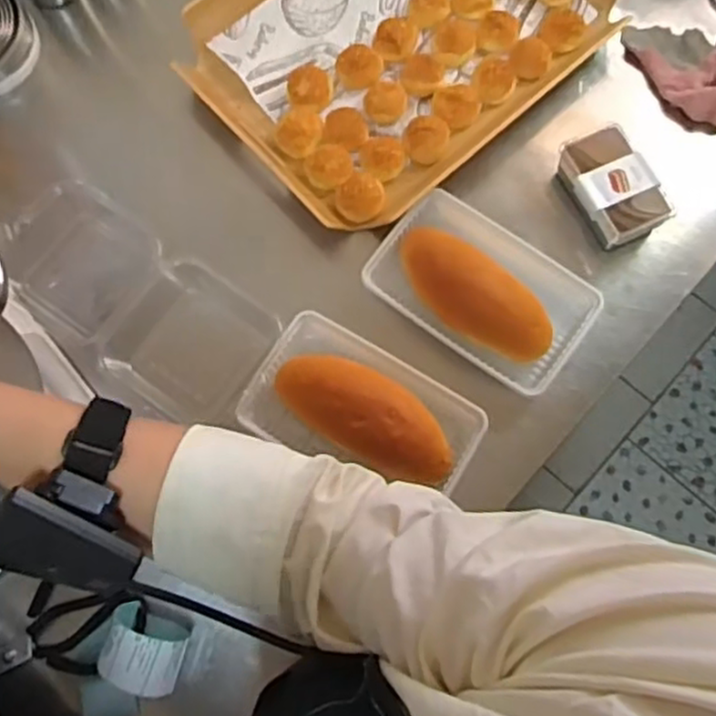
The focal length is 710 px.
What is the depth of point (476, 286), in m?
0.645
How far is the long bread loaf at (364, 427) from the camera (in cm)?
64.2
